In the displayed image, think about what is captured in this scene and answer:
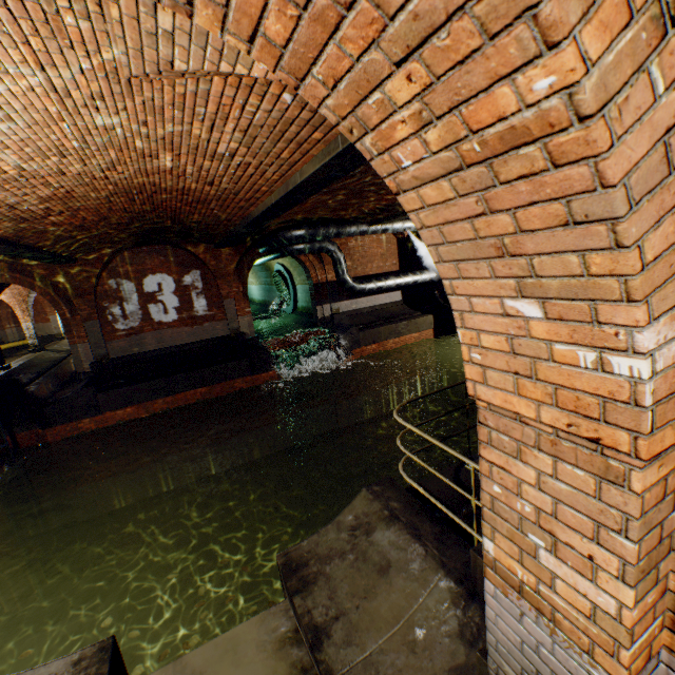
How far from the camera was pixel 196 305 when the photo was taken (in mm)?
14242

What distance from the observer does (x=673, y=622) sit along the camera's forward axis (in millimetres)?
1346

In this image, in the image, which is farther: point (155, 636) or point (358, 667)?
point (155, 636)

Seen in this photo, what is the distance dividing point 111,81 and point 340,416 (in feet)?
46.5

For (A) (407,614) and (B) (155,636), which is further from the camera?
(B) (155,636)

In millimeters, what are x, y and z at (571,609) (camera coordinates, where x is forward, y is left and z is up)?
(1421, -984, -1143)

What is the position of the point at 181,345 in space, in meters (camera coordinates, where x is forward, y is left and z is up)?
(14.12, 6.51, -0.33)

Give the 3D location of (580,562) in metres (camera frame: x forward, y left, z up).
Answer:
(1.34, -0.96, -0.89)

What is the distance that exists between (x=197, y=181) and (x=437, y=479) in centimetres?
575

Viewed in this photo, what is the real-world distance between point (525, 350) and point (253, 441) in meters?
13.9

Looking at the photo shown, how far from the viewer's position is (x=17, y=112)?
112 inches

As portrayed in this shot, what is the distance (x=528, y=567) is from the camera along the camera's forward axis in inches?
62.2

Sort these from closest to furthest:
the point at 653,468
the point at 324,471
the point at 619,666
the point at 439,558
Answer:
the point at 653,468
the point at 619,666
the point at 439,558
the point at 324,471

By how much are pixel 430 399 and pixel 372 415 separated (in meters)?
3.43

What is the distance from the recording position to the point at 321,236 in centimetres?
1172

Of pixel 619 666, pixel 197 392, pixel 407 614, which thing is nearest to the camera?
pixel 619 666

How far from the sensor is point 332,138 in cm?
351

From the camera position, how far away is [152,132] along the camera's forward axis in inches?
139

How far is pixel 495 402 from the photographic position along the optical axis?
4.96 ft

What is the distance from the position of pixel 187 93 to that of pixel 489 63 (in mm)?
3011

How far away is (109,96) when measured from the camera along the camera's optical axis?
2809 millimetres

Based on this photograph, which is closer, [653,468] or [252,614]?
[653,468]

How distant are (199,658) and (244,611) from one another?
6.87 m
